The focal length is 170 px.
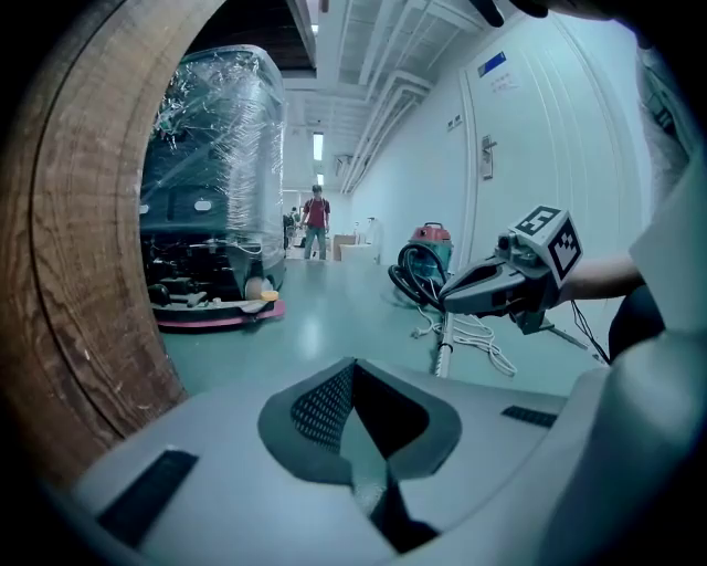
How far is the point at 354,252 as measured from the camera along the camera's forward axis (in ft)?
10.29

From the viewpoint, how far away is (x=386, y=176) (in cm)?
283.6

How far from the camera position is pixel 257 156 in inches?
17.54

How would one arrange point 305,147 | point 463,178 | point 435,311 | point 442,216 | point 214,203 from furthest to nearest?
point 305,147 > point 442,216 > point 463,178 > point 435,311 > point 214,203

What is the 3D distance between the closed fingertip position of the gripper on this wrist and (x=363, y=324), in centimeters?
51.4

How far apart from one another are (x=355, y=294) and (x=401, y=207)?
191.7cm

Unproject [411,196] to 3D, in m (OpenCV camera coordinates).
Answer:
(0.770, -1.102, 2.001)

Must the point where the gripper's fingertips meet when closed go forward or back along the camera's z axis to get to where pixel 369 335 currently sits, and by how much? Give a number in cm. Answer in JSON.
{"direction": "forward", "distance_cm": 42.9}

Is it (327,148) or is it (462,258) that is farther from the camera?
(327,148)

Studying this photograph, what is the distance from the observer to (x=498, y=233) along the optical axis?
0.85m

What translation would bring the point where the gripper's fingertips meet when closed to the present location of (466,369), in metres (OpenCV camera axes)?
(0.309, 0.199, 0.268)

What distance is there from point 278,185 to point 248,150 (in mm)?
316

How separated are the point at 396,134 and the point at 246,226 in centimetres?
313.1

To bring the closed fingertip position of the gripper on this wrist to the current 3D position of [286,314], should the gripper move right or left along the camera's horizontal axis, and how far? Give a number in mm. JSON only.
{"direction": "left", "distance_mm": 270}

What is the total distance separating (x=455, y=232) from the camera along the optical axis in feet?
4.17

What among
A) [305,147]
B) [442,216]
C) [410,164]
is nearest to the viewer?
[442,216]

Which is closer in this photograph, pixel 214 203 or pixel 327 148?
pixel 214 203

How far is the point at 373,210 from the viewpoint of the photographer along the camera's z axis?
3605 millimetres

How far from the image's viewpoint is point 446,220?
1.37m

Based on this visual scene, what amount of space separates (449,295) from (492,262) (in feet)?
0.29

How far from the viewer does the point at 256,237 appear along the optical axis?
0.53 m

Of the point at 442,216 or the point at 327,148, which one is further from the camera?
the point at 327,148

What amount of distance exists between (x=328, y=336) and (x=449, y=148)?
1.86 metres

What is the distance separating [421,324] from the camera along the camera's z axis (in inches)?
25.11

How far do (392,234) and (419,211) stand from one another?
829 millimetres

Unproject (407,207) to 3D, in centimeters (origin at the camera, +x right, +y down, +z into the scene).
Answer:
(74.8, -100.4, 214.5)

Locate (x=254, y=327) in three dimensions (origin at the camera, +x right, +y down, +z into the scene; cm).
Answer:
(-33.3, 16.4, 50.3)
